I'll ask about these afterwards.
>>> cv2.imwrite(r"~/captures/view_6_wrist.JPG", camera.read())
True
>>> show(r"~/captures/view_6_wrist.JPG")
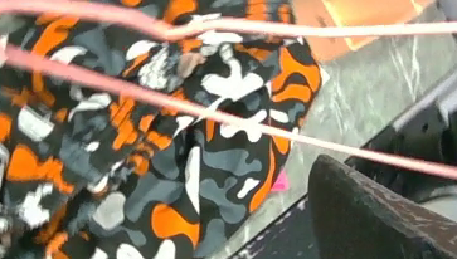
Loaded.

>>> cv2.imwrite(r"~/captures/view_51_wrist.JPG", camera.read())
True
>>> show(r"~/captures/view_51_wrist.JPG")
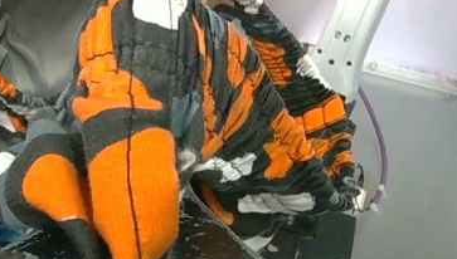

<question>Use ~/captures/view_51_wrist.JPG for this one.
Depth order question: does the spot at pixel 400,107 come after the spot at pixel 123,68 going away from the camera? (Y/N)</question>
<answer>Y.</answer>
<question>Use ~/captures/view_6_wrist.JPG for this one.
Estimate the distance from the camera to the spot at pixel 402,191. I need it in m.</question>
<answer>0.590</answer>
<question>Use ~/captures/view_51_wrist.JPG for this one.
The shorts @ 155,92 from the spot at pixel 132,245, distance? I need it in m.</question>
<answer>0.027</answer>
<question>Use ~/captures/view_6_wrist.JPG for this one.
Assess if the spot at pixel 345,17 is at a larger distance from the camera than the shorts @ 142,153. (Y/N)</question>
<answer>Y.</answer>
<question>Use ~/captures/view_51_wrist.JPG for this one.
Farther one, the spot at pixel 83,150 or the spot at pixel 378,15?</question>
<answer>spot at pixel 378,15</answer>
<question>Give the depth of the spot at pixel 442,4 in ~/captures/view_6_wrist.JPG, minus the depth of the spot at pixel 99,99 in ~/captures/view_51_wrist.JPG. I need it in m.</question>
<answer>0.723</answer>
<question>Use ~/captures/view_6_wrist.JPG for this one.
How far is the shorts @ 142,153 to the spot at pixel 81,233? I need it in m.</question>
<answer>0.082</answer>
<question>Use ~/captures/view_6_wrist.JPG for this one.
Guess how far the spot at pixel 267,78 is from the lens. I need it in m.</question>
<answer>0.427</answer>
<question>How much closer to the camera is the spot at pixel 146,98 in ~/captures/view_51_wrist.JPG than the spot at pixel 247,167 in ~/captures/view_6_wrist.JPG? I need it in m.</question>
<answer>0.347</answer>
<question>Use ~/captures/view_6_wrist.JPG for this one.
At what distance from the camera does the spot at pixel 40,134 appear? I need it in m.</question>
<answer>0.322</answer>
